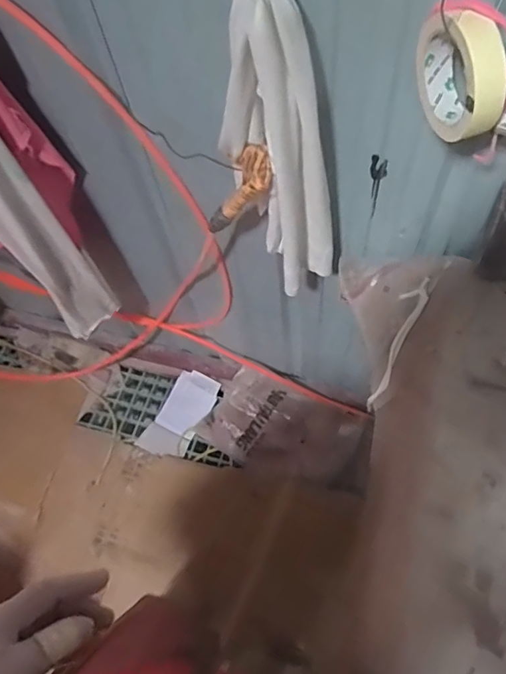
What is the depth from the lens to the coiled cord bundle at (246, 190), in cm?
66.5
